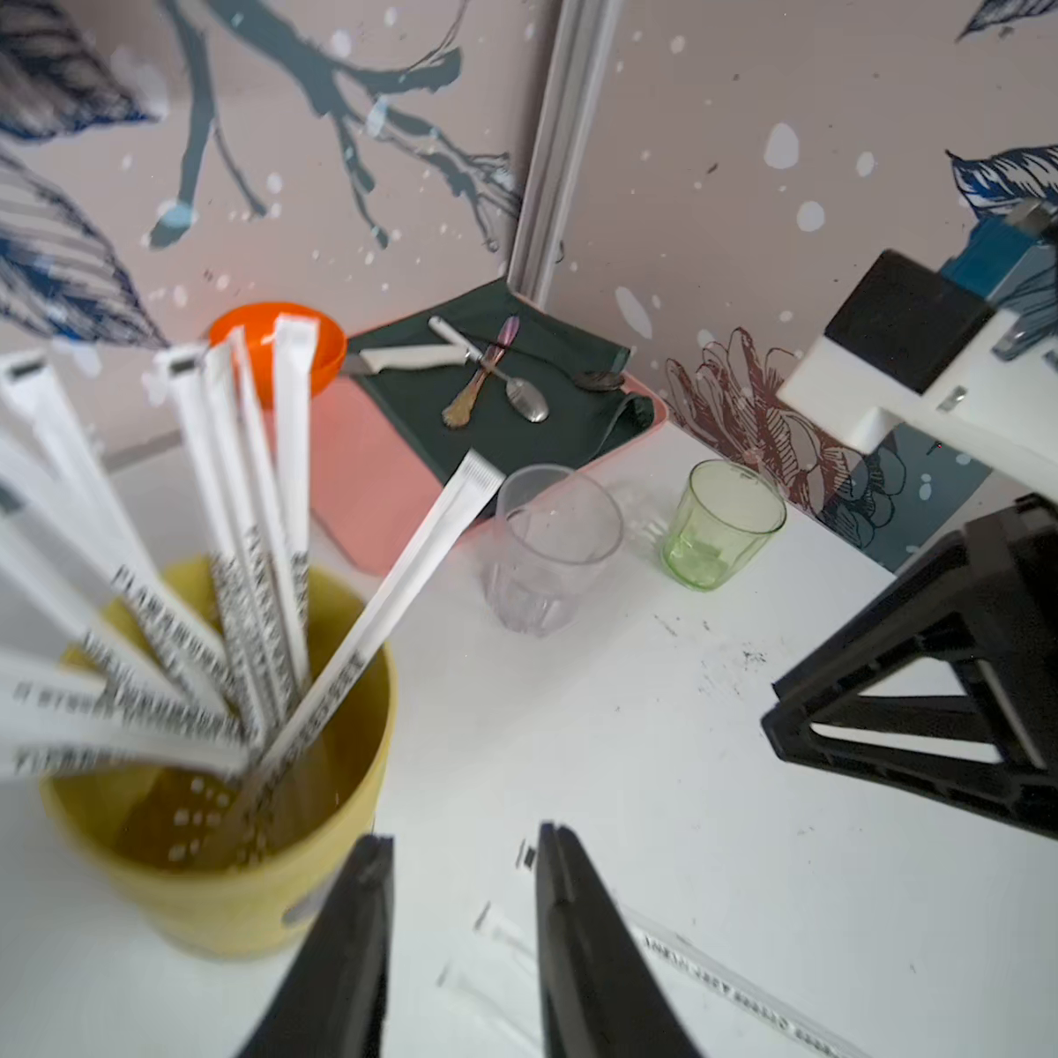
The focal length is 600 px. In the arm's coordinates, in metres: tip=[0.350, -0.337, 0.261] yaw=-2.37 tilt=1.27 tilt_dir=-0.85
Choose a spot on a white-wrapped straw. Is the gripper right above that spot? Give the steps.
White-wrapped straw: at (296, 332)
Going straight down, the gripper lands at: (381, 1053)
Offset right in the picture ≈ -0.059 m
Offset up in the picture ≈ 0.159 m
Picture right, in the arm's axes = (cos(yaw), sin(yaw)) = (cos(-2.37), sin(-2.37)) = (-0.717, -0.697)
Picture up, in the arm's axes = (-sin(yaw), cos(yaw)) = (0.697, -0.717)
Move = offset right × picture right + offset up × picture up = -0.059 × (-0.717, -0.697) + 0.159 × (0.697, -0.717) = (0.153, -0.073) m
Goal = tip + move = (0.350, -0.337) + (0.153, -0.073) = (0.503, -0.410) m
Distance to move = √(0.153² + (-0.073)²) = 0.170 m
Lined up (within 0.02 m)? 0.170 ≥ 0.02, so no
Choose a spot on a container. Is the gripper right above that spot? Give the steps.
Container: at (226, 912)
Going straight down, the gripper lands at: (381, 1053)
Offset right in the picture ≈ -0.059 m
Offset up in the picture ≈ 0.020 m
Picture right, in the arm's axes = (cos(yaw), sin(yaw)) = (cos(-2.37), sin(-2.37)) = (-0.717, -0.697)
Picture up, in the arm's axes = (-sin(yaw), cos(yaw)) = (0.697, -0.717)
Move = offset right × picture right + offset up × picture up = -0.059 × (-0.717, -0.697) + 0.020 × (0.697, -0.717) = (0.056, 0.027) m
Goal = tip + move = (0.350, -0.337) + (0.056, 0.027) = (0.406, -0.310) m
Distance to move = √(0.056² + 0.027²) = 0.062 m
Lined up (within 0.02 m)? 0.062 ≥ 0.02, so no
